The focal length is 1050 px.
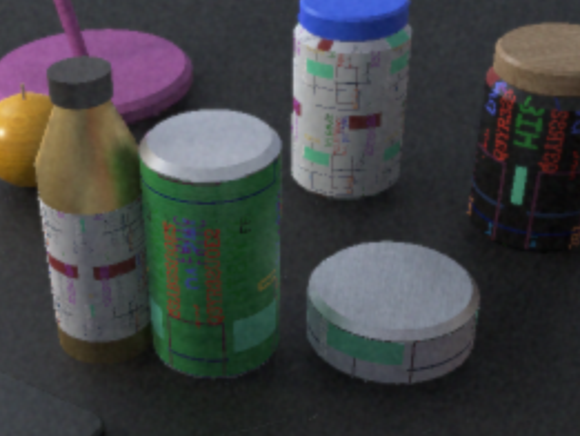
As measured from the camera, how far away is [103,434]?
0.485 m

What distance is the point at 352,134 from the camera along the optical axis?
2.128ft

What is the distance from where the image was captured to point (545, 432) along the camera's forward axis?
50.2 centimetres

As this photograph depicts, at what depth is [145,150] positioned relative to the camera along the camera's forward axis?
481 millimetres

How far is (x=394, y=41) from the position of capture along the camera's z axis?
63.1cm

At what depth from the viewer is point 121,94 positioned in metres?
0.772

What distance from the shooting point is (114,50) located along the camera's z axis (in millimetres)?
843

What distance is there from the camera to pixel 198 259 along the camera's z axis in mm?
485

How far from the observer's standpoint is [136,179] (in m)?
0.497
